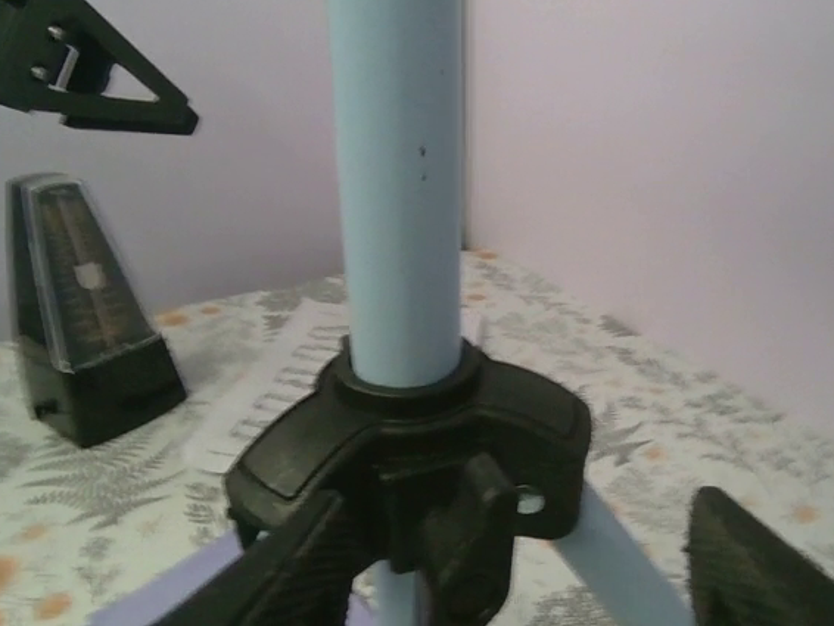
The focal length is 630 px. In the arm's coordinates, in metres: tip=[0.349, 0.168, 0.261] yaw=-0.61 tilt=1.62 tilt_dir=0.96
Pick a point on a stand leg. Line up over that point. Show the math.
Stand leg: pixel (601, 553)
Going straight down, the gripper lands at: (523, 529)
Error right in the picture ≈ 0.016 m
Error up in the picture ≈ 0.016 m (as if seen from straight overhead; perspective puts the point's pixel below the landing spot)
Picture right, in the arm's axes = (cos(yaw), sin(yaw)) = (cos(-0.61), sin(-0.61)) = (0.820, -0.573)
Picture up, in the arm's axes = (-sin(yaw), cos(yaw)) = (0.573, 0.820)
Move = error right × picture right + error up × picture up = 0.016 × (0.820, -0.573) + 0.016 × (0.573, 0.820) = (0.022, 0.004) m
New position = tip + move = (0.349, 0.168) + (0.022, 0.004) = (0.371, 0.172) m
Length of the move = √(0.022² + 0.004²) = 0.022 m
Lined up before moving (within 0.02 m)? 0.022 ≥ 0.02, so no
